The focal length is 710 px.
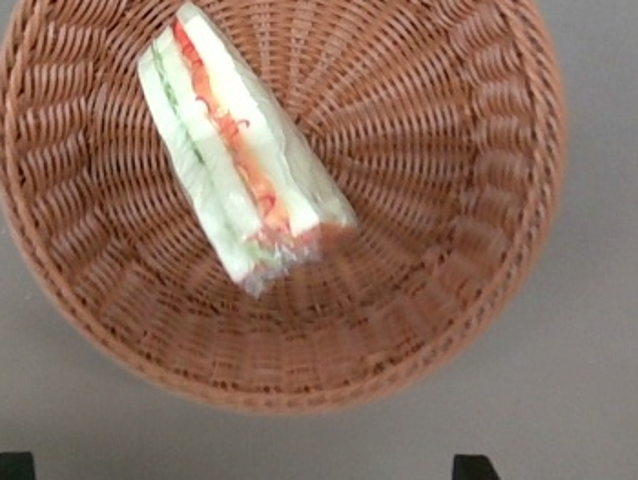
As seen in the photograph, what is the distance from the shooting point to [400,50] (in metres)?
0.386

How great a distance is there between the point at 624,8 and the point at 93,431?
0.418m

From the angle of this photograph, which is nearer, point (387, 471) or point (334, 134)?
point (334, 134)

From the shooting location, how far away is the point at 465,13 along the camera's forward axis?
1.195ft

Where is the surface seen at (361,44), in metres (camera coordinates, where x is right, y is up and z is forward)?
(0.023, 0.105, 0.382)

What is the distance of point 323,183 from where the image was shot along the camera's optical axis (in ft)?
1.089

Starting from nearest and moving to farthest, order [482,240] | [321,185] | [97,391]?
[321,185], [482,240], [97,391]

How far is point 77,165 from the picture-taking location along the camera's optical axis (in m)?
0.397

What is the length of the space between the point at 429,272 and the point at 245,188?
15.2cm

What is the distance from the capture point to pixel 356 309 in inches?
16.89

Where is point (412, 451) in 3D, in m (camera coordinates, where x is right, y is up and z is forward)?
(0.063, -0.142, 0.478)

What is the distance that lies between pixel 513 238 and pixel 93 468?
0.318 meters

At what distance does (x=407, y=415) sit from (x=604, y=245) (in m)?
0.165

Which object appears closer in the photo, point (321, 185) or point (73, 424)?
point (321, 185)

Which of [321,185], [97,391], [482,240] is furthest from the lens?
[97,391]

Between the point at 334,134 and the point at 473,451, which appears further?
the point at 473,451

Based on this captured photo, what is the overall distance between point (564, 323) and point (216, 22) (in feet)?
0.918

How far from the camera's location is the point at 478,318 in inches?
15.22

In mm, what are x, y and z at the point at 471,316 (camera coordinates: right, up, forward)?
(82, -42, 386)

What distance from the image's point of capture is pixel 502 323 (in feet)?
1.476

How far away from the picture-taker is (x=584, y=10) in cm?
39.3

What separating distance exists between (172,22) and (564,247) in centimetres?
26.4

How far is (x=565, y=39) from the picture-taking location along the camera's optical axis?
0.398 metres
